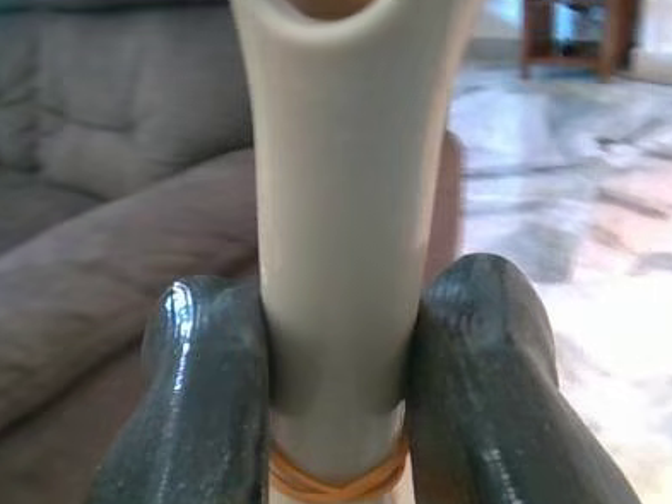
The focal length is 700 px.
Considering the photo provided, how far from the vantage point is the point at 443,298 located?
9.2 cm

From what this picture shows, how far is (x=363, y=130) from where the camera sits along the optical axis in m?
0.07

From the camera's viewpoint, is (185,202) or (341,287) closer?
(341,287)

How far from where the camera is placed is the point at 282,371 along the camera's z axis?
0.09 meters

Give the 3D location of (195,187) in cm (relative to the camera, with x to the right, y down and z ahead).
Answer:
(-17.1, -7.9, 84.5)

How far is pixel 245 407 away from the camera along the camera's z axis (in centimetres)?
7.0

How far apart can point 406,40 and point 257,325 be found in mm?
38

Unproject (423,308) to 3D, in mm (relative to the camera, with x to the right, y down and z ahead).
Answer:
(11, 7, 92)

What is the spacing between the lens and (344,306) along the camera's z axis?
0.271 feet

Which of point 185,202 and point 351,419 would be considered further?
point 185,202

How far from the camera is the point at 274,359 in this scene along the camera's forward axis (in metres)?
0.09

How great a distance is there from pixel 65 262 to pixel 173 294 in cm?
72.4

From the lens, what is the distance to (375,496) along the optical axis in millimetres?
104

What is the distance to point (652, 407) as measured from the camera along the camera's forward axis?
112.9 centimetres

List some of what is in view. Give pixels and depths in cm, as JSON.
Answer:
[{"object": "broom handle", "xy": [344, 207], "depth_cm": 7.5}]

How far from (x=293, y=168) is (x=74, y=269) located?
2.430ft

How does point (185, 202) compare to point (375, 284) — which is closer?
point (375, 284)

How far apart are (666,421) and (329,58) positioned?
118.4cm
